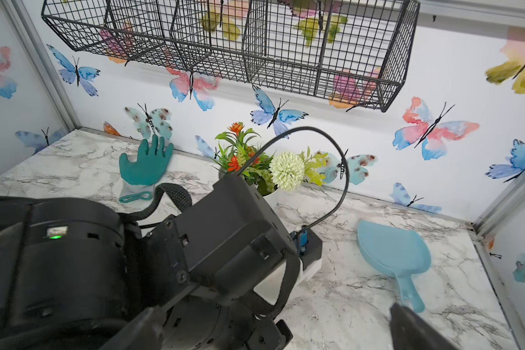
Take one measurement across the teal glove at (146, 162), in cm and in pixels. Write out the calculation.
Physical size ≈ 15.1 cm
Opposite edges: (123, 178), (172, 145)
Apparent size = √((172 - 123)² + (178 - 145)²) = 59 px
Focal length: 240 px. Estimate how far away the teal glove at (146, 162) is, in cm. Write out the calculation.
Distance = focal length · physical size / apparent size = 240 · 15.1 / 59 = 61.4 cm
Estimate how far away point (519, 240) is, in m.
0.51
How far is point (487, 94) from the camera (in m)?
0.44
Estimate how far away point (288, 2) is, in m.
0.42
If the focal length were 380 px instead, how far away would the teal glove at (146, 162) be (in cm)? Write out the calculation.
Distance = focal length · physical size / apparent size = 380 · 15.1 / 59 = 97.3 cm
